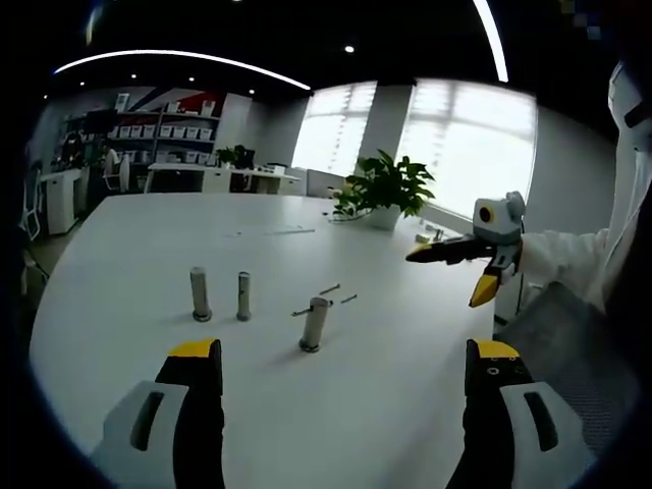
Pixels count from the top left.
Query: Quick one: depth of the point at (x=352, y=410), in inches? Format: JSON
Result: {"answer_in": 6.5}
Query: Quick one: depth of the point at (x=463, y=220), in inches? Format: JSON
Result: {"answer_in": 86.4}
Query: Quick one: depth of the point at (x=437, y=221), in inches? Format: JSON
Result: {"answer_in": 94.4}
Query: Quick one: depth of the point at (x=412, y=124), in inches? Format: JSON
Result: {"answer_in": 97.6}
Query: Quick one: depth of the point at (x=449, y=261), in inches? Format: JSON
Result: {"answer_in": 12.5}
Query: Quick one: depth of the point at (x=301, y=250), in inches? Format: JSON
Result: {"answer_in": 20.0}
